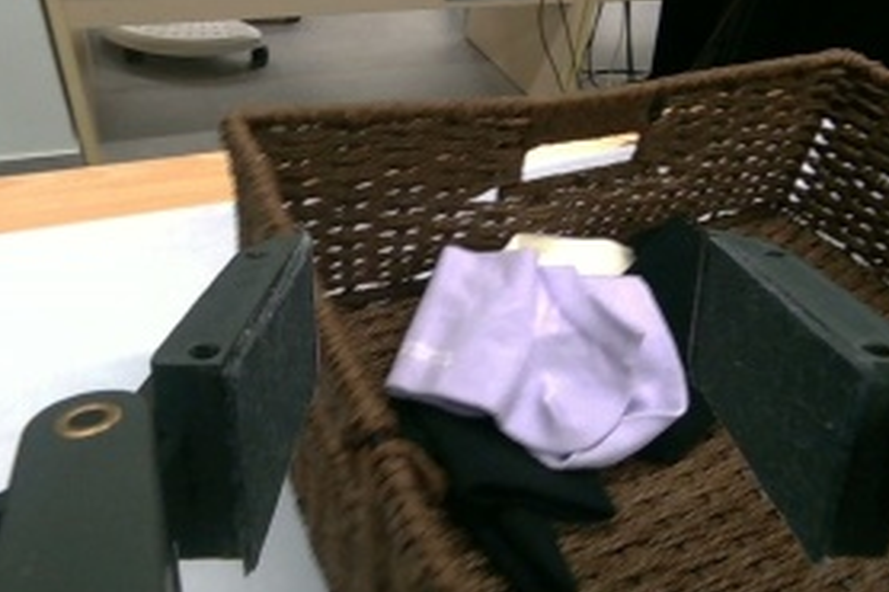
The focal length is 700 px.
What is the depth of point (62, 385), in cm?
32.6
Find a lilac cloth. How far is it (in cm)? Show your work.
Position in the image: (558, 347)
Edge pixels: (424, 299), (685, 411)
Size in the image = sqrt((685 - 424)**2 + (411 - 299)**2) = 284 px
Real size ~ 12.7 cm
Depth = focal length * real size / size in the image = 700 * 12.7 / 284 = 31.3 cm
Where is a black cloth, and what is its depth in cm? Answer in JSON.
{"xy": [510, 491], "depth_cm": 26.3}
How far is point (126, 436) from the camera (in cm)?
6.3
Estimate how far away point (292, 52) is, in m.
2.089
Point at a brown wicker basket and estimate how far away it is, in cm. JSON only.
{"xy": [749, 132], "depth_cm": 42.8}
